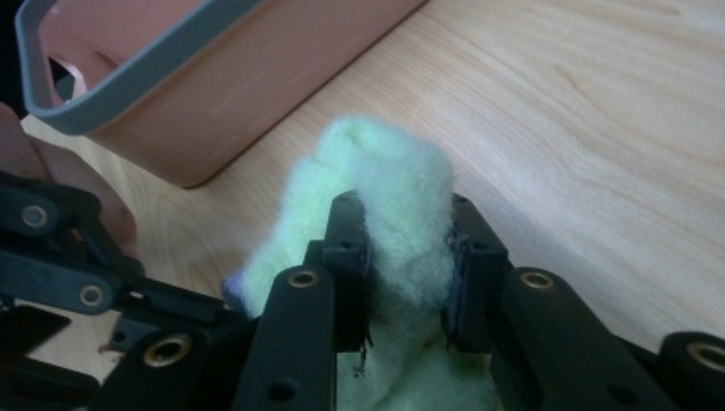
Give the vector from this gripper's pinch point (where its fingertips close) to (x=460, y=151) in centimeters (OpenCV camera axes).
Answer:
(4.3, -3.5, 8.2)

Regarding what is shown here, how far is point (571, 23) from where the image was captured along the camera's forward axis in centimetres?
20.8

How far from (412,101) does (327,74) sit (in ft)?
0.210

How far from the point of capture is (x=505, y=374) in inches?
2.55

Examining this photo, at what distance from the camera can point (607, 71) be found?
0.614 feet

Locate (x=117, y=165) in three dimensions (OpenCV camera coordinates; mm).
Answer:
(-193, -31, 292)

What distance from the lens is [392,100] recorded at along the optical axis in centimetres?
22.7

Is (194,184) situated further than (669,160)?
Yes

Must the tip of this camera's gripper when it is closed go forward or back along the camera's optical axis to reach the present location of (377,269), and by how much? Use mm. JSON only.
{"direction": "back", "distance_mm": 30}

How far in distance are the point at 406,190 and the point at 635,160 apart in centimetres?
13.6

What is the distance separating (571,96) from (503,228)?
8.0 cm

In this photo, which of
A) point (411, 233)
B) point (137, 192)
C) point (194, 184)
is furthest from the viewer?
point (137, 192)

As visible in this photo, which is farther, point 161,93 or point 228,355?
point 161,93

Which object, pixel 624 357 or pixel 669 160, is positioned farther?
pixel 669 160

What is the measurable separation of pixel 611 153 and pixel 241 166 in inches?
8.15

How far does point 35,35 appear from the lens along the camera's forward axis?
0.833ft

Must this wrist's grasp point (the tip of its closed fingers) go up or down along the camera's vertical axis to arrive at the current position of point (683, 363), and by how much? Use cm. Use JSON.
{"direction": "down", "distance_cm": 1.6}

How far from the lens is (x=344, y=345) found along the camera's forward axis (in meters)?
0.078

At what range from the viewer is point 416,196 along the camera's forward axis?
0.280 ft

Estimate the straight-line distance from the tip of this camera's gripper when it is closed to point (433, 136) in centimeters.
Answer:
10.6

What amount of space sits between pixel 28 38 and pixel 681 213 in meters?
0.376

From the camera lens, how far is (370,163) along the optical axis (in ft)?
0.302

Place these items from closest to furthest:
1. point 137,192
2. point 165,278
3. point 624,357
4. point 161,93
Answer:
point 624,357 → point 161,93 → point 165,278 → point 137,192

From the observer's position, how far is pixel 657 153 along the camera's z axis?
0.161 m

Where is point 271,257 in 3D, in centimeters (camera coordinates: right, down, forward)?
(-2.3, 1.3, 9.3)

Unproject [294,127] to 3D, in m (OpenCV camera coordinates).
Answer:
(-0.044, -0.051, 0.244)

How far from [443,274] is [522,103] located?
14.7 centimetres
